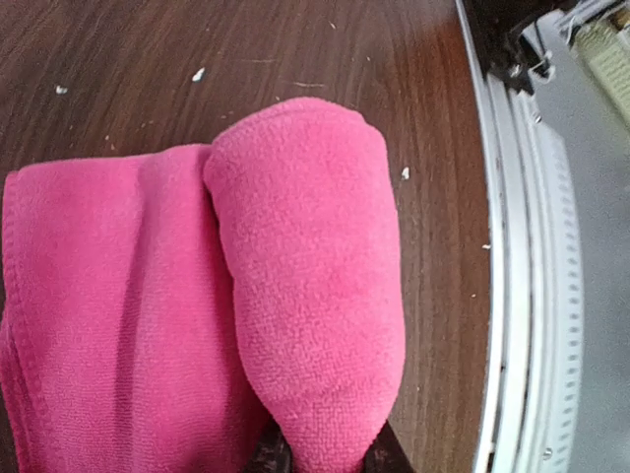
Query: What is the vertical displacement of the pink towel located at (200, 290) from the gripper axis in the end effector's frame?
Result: up 1.5 inches
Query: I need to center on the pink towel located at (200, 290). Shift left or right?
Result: left
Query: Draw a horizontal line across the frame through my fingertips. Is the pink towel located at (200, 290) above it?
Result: yes
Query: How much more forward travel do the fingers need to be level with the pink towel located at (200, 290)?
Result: 0.5 inches
